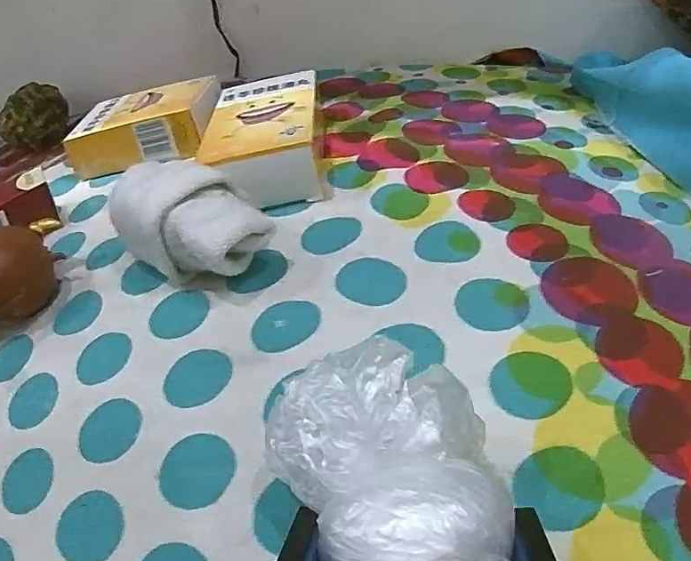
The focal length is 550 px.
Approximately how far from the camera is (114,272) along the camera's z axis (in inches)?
8.74

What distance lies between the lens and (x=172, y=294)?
0.668 feet

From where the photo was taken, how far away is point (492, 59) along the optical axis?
341mm

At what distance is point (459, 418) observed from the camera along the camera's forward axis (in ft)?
0.358

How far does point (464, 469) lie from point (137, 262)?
174 millimetres

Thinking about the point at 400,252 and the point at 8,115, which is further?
the point at 8,115

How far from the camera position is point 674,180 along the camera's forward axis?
0.215 meters

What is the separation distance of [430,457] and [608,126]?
0.232 m

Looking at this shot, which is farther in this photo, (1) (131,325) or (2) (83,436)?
(1) (131,325)

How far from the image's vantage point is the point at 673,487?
0.115m

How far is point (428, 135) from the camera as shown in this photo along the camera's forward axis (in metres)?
0.265

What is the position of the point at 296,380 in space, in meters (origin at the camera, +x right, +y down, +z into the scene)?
(-0.011, 0.022, 0.119)

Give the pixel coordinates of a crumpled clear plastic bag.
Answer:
(400, 492)

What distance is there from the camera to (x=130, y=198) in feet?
0.628

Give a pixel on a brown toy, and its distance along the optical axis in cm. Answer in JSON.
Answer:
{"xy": [4, 283], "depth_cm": 19.2}

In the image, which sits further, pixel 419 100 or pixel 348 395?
pixel 419 100

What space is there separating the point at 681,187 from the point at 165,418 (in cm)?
23.0

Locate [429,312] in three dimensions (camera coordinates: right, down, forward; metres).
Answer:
(0.027, 0.010, 0.174)

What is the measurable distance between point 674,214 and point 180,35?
34.0cm

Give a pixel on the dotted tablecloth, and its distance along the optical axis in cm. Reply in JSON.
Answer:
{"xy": [169, 421], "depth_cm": 15.8}
